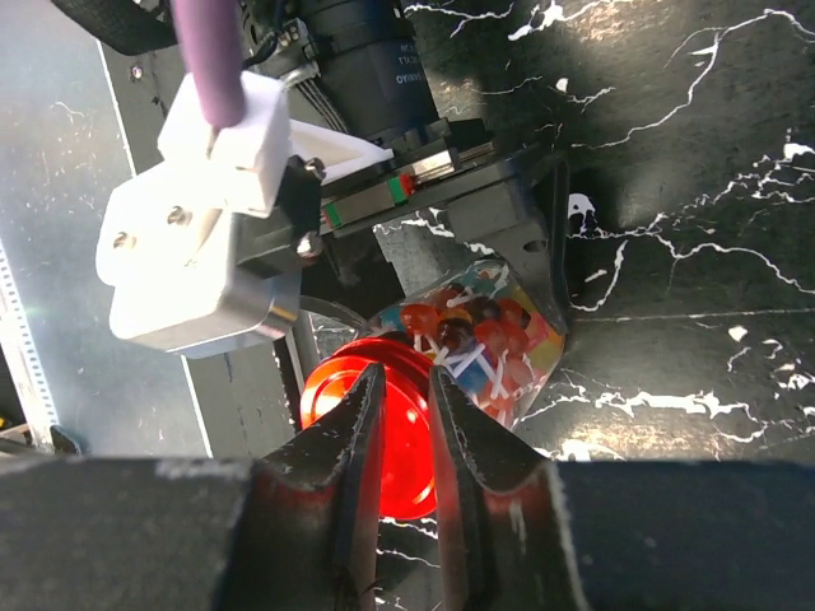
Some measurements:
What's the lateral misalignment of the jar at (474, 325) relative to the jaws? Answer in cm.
right: 2.6 centimeters
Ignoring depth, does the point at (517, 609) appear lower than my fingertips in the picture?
yes
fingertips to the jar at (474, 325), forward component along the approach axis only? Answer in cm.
3.9 centimeters
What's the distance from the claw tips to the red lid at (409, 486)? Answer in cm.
3.8 centimeters
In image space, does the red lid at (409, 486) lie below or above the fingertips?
below
